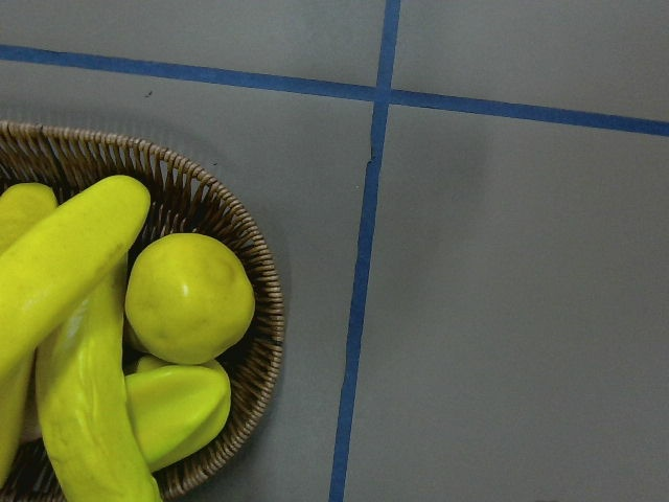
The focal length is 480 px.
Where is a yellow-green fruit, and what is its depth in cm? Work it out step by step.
Location: (189, 298)
Edge pixels: (164, 236), (211, 358)
Span in pixels = sqrt((211 - 164)^2 + (358 - 236)^2) = 131 px
Actual span ≈ 7.4 cm
Distance from the camera = focal length * actual span / span in pixels = 480 * 7.4 / 131 = 27.1 cm
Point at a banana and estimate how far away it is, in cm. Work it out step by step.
Location: (52, 267)
Edge pixels: (22, 235), (84, 296)
Span in pixels = sqrt((84 - 22)^2 + (296 - 235)^2) = 87 px
Actual span ≈ 4.0 cm
Distance from the camera = focal length * actual span / span in pixels = 480 * 4.0 / 87 = 22.1 cm
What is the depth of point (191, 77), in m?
0.331
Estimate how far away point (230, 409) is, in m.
0.304
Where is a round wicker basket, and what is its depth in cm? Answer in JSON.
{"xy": [66, 159], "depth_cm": 30.1}
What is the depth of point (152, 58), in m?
0.330
